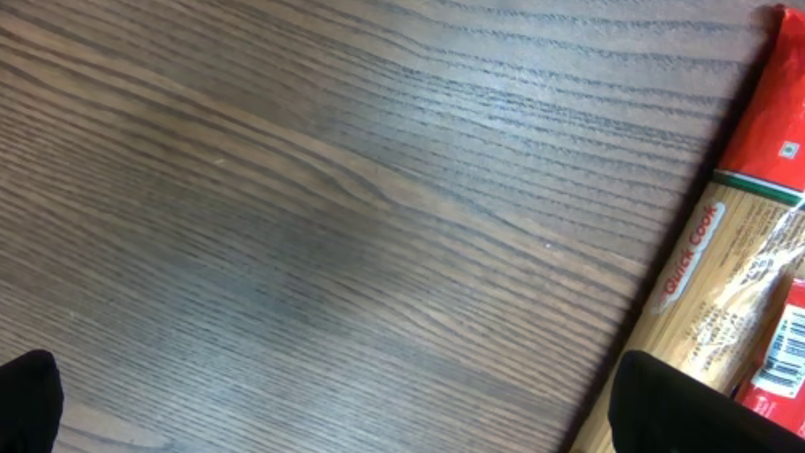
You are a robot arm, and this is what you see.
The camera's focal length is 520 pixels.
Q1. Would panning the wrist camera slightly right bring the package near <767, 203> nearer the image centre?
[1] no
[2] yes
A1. [2] yes

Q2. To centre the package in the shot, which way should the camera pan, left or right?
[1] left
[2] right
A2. [2] right

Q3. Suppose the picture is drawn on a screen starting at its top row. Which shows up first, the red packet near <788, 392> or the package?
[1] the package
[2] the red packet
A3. [1] the package

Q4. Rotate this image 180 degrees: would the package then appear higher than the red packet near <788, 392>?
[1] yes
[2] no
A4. [2] no

